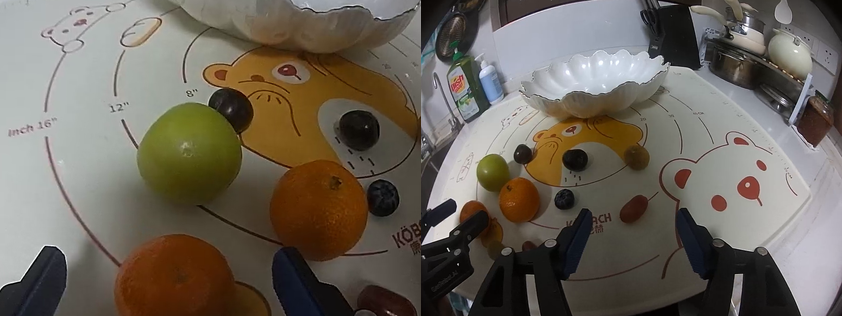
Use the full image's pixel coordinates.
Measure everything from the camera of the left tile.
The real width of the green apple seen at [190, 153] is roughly 4 cm.
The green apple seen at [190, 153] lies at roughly 14 cm from the camera.
